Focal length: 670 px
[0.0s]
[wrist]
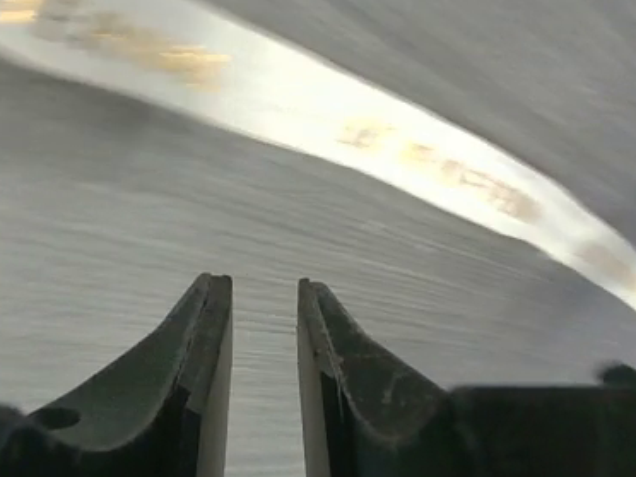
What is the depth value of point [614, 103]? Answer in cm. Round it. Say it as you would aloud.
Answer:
twenty-four centimetres
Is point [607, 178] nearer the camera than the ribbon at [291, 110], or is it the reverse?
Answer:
the ribbon at [291, 110]
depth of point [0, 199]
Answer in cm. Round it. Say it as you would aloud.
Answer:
fifteen centimetres
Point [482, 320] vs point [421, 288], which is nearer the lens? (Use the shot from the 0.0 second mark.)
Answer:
point [421, 288]
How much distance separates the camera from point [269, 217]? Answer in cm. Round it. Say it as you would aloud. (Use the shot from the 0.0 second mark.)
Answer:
twenty centimetres
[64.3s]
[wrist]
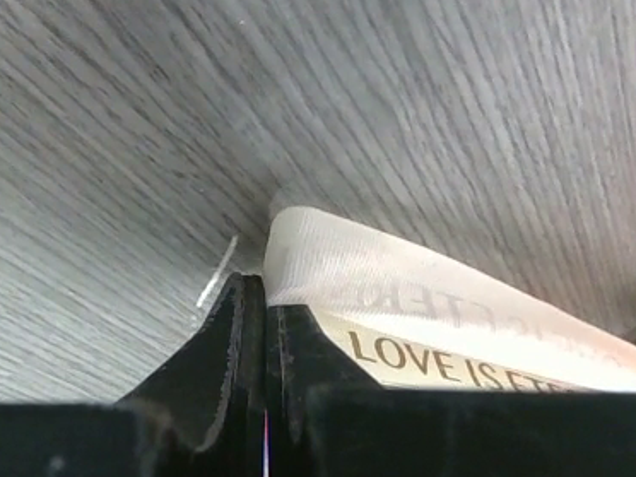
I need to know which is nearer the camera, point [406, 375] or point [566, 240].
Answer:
point [406, 375]
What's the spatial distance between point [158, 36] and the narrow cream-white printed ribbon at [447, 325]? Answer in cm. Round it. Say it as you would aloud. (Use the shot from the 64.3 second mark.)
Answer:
ten centimetres
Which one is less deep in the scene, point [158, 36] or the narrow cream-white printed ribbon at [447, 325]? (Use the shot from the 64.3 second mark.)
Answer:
point [158, 36]
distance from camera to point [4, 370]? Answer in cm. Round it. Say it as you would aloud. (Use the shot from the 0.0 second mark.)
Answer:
twenty centimetres
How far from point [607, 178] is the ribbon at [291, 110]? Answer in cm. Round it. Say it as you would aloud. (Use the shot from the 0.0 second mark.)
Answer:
sixteen centimetres
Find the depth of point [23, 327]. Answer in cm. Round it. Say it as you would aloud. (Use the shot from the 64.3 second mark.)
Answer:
fourteen centimetres
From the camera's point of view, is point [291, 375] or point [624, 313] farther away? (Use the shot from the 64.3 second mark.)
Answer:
point [624, 313]
